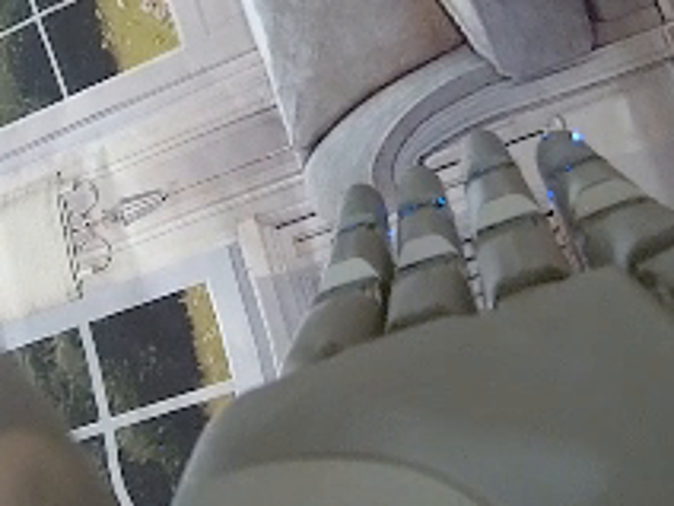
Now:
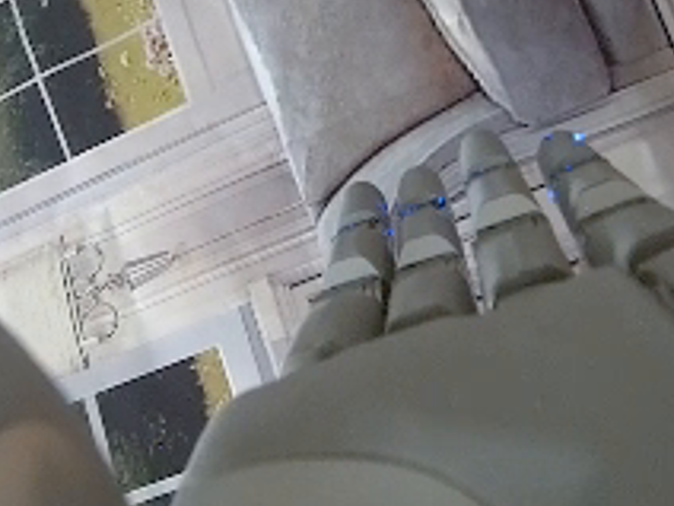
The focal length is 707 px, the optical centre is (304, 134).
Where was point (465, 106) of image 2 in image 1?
[451, 58]
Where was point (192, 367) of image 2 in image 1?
[181, 300]
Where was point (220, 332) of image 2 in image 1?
[208, 268]
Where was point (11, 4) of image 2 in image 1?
out of view
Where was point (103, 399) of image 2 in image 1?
[96, 327]
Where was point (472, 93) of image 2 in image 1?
[458, 46]
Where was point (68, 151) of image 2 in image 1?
[65, 89]
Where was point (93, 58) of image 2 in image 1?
out of view
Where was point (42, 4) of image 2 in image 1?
out of view
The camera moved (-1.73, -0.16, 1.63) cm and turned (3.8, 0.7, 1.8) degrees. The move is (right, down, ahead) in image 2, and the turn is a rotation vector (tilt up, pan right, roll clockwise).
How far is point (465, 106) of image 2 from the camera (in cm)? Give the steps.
Same point in image 1: (451, 58)
Lens distortion: small
Without the rotation = (451, 58) rotated by (-3.8, -0.7, -1.8) degrees = (440, 101)
Shift in x = 440 - 465 = -25 px
Pixels from centre = 440 - 304 = 136 px
Depth = (focal length * move right - pixels from centre * move ahead) / shift = (707 * (-1.73) - 136 * 1.63) / (-25) = (-1223.11 - 221.68) / (-25) = -1444.79 / (-25) = 57.8 cm
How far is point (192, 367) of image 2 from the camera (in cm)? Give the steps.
Same point in image 1: (181, 300)
Lens distortion: small, but non-square pixels can throw off triangulation
Depth by eye ≈ 61.0 cm
